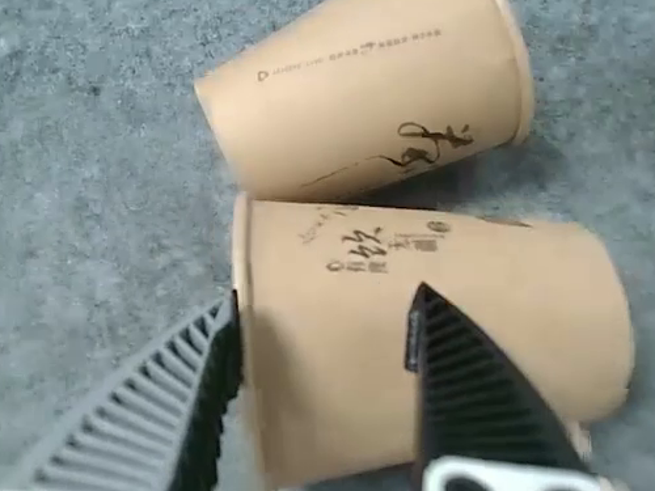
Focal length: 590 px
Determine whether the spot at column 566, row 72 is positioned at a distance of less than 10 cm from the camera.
Nope.

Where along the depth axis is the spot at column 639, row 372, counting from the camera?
Roughly 17.5 cm.

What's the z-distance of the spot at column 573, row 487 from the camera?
Roughly 7.7 cm.

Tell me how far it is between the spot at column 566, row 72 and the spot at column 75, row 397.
Roughly 19.9 cm.

